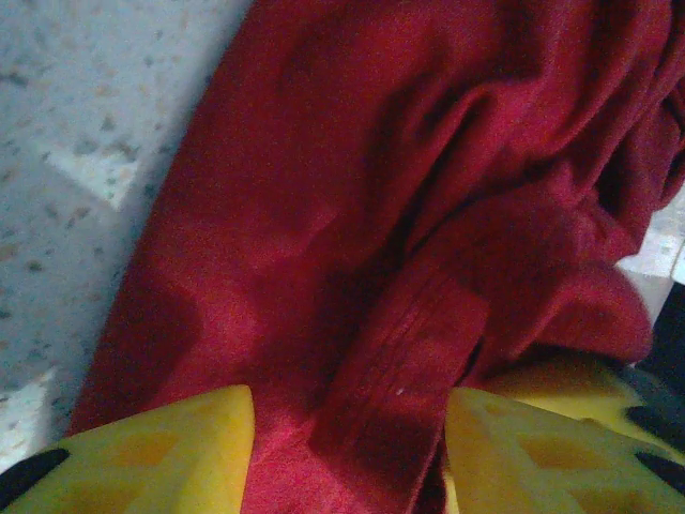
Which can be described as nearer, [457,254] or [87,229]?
[87,229]

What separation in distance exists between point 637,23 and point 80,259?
166 mm

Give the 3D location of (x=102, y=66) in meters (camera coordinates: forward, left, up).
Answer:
(0.078, 0.046, 0.036)

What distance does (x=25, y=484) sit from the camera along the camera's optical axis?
0.185 ft

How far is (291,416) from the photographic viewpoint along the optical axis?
0.116 m

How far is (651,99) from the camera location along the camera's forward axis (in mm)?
180

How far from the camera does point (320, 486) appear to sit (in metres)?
0.143

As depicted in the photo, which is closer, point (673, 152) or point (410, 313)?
point (410, 313)

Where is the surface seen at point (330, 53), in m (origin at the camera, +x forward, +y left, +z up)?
(0.097, 0.003, 0.048)

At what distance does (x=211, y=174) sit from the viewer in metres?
0.091

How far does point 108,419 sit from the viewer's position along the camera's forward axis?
0.301 ft

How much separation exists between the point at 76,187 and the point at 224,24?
0.047m

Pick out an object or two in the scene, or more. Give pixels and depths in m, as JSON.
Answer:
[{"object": "t-shirt", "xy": [407, 354], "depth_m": 0.113}]

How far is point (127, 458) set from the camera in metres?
0.067

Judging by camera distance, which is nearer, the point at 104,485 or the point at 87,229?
the point at 104,485

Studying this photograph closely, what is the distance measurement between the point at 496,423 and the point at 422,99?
0.242ft

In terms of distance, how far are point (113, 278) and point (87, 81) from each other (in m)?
0.041

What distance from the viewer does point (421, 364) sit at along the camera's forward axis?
11.4 cm
